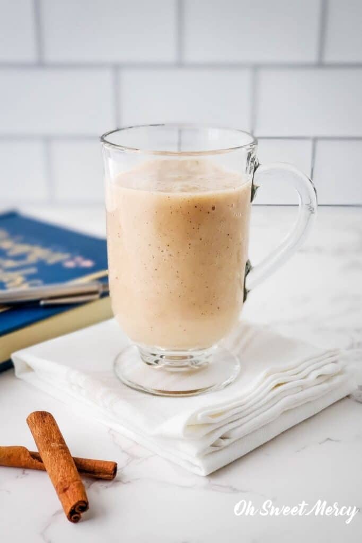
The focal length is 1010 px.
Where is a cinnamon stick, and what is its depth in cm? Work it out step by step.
Position in the image: (59, 464)
Opposite edges: (36, 411), (80, 519)
Span in pixels = sqrt((80 - 36)**2 + (519 - 411)**2) = 117 px
Physical span ~ 5.4 cm
Distance from the camera = focal length * physical span / span in pixels = 1010 * 5.4 / 117 = 46.6 cm
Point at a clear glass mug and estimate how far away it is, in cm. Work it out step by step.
Position in the image: (185, 248)
Opposite edges: (173, 393), (199, 127)
Span in pixels = sqrt((199 - 173)**2 + (393 - 127)**2) = 267 px
Physical span ~ 13.9 cm
Distance from the camera = focal length * physical span / span in pixels = 1010 * 13.9 / 267 = 52.6 cm
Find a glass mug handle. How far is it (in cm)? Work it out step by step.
Position in the image: (296, 229)
Opposite edges: (244, 299), (296, 167)
Span in pixels = sqrt((296 - 244)**2 + (299 - 167)**2) = 142 px
Physical span ~ 7.6 cm
Distance from the camera = focal length * physical span / span in pixels = 1010 * 7.6 / 142 = 54.1 cm
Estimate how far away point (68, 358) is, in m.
0.56
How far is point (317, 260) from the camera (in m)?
0.78
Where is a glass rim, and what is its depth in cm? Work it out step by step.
Position in the image: (179, 153)
Opposite edges: (100, 140), (256, 140)
Span in pixels = 256 - 100 = 156 px
Physical span ~ 8.0 cm
Distance from the camera = focal length * physical span / span in pixels = 1010 * 8.0 / 156 = 51.8 cm
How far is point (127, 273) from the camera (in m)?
0.53
